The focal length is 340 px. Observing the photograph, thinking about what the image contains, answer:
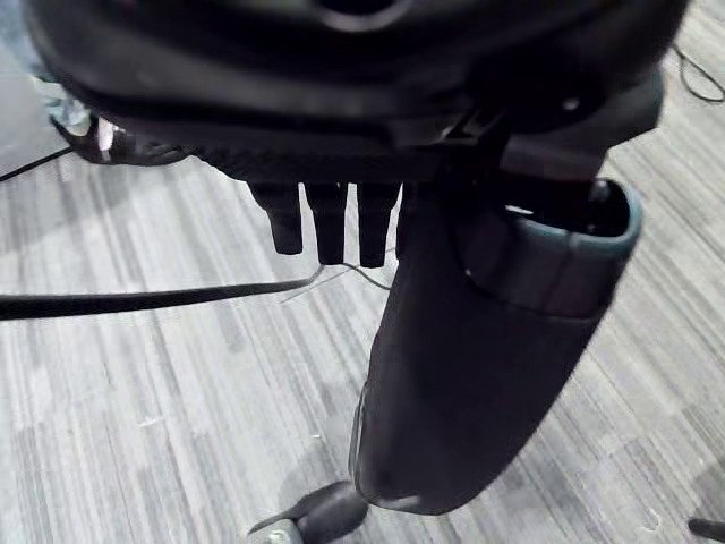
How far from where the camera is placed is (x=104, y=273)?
76.4 centimetres

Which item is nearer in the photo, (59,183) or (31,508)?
(31,508)

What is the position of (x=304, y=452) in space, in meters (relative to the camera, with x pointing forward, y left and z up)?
(0.598, 0.129, -0.294)

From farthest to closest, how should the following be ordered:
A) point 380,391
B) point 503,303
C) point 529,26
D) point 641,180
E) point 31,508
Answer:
point 641,180
point 31,508
point 380,391
point 503,303
point 529,26

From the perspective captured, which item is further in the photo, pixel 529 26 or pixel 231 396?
pixel 231 396

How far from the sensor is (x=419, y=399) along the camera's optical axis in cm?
7.6

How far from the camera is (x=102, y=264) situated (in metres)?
0.773

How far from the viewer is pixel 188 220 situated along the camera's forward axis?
2.619 ft

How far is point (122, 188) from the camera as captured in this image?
33.03 inches

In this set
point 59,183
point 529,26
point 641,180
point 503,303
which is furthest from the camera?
point 59,183

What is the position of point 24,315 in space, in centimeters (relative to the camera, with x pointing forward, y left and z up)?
(12.6, 13.2, -1.1)

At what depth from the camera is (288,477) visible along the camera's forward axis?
58.3 centimetres

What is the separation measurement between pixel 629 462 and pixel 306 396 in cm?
55.6

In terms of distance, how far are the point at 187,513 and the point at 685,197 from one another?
1.142 m

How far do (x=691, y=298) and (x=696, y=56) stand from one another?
0.694m

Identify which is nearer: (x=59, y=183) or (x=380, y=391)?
(x=380, y=391)

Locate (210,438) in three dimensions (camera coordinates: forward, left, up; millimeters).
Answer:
(618, 304, -277)

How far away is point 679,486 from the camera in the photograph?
532 mm

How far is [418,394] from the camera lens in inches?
2.99

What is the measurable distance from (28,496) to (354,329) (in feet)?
2.164

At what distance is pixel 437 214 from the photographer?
0.201 feet

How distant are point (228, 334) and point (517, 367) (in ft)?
2.343

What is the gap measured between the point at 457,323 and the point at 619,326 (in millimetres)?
713
